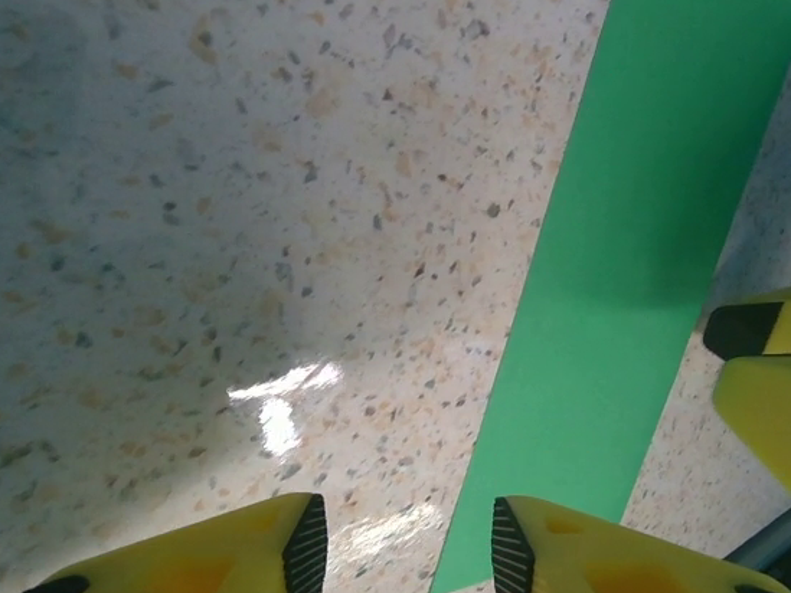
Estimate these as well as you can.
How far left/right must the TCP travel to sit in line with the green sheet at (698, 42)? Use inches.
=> 3.1 inches right.
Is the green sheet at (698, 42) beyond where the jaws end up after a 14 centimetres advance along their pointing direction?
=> Nope.
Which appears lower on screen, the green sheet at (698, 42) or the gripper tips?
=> The gripper tips.
